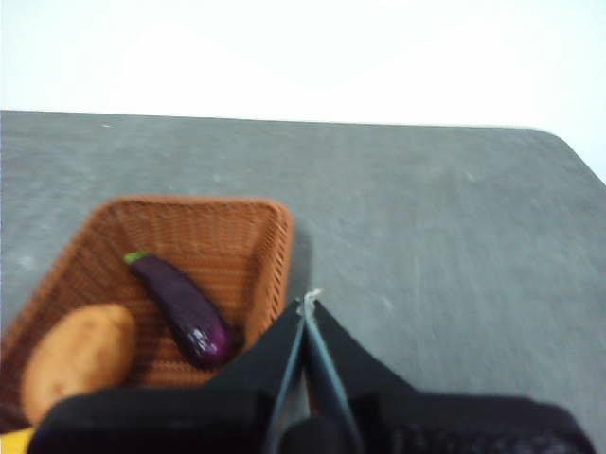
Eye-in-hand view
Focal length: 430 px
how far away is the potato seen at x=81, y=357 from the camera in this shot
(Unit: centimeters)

~28.2 cm.

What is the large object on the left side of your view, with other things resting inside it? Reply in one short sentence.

It is a brown basket or tray with raised sides.

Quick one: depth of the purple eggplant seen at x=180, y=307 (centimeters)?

~34.1 cm.

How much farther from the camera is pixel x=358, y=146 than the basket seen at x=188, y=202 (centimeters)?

~24.0 cm.

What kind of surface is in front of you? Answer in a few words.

A grey, speckled tabletop.

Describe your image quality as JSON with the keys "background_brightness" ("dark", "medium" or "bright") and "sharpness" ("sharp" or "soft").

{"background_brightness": "bright", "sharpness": "soft"}

